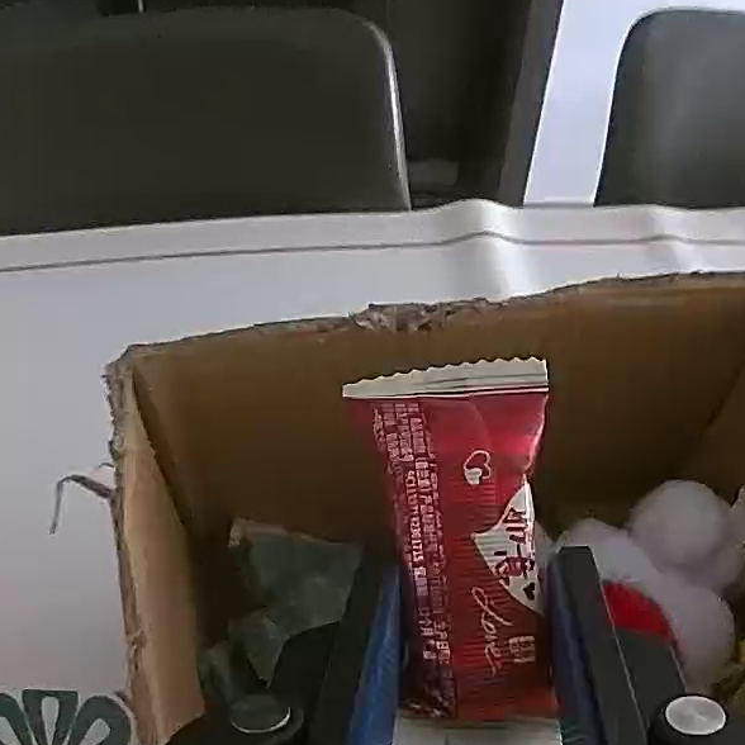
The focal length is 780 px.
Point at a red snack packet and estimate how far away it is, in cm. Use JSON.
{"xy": [452, 433], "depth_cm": 11.9}
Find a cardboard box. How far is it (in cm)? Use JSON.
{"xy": [734, 383], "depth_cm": 31.2}
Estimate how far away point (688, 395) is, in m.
0.309
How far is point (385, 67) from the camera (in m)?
0.459
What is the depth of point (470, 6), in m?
1.442
